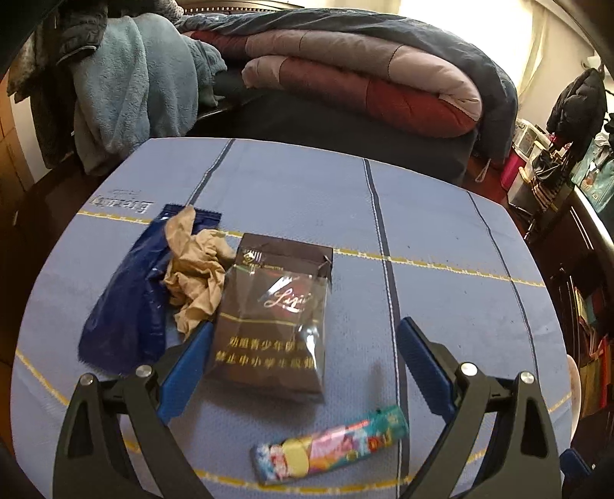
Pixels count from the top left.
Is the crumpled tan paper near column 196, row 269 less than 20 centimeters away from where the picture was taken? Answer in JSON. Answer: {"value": true}
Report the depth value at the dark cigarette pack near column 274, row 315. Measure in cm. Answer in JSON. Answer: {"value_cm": 10.4}
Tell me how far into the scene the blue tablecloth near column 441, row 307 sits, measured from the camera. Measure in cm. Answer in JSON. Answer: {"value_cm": 15.3}
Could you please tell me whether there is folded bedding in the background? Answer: Yes, there is folded bedding behind the table.
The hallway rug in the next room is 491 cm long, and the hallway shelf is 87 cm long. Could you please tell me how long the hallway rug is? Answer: 491 cm
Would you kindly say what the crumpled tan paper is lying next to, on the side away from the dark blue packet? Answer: The dark brown pack
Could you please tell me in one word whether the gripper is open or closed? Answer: Open
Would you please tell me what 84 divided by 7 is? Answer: 84 divided by 7 is 12.
